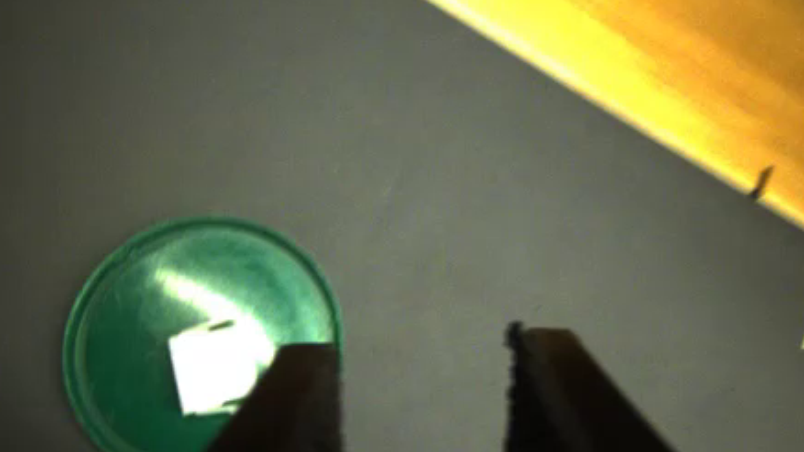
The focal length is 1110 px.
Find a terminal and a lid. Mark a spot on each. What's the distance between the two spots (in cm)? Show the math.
Terminal: pixel (206, 370), depth ≈ 27.6 cm
Lid: pixel (129, 320), depth ≈ 27.5 cm
Difference across the image ≈ 2.2 cm
Depth difference = 27.6 − 27.5 = 0.1 cm
Distance = √(difference across the image² + depth difference²) = √(2.2² + 0.1²) = 2.2 cm
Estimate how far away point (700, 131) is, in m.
0.32
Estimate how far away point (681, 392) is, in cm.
30.6
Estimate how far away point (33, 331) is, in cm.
27.4
